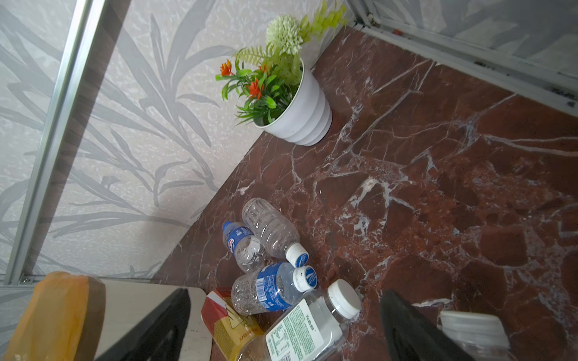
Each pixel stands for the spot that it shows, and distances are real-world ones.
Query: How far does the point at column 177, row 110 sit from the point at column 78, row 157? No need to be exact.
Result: about 267 millimetres
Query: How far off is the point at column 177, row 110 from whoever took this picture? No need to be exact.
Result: about 500 millimetres
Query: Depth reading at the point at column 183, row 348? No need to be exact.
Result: about 409 millimetres
